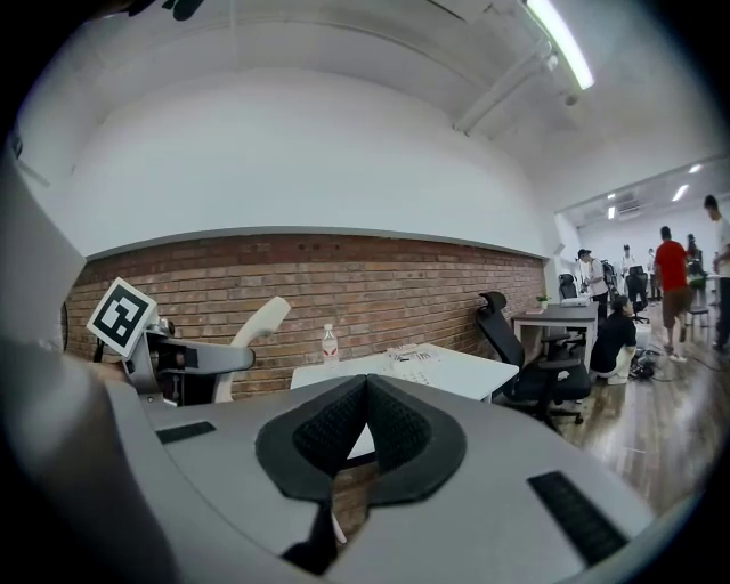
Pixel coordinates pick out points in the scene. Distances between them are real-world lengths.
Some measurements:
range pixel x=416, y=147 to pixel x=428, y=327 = 1324 mm
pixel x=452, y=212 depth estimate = 1082 mm
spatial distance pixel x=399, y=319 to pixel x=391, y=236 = 502 mm
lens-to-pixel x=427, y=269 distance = 1124 mm
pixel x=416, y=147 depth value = 1053 mm
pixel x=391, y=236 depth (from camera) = 993 mm
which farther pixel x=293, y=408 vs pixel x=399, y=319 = pixel x=399, y=319
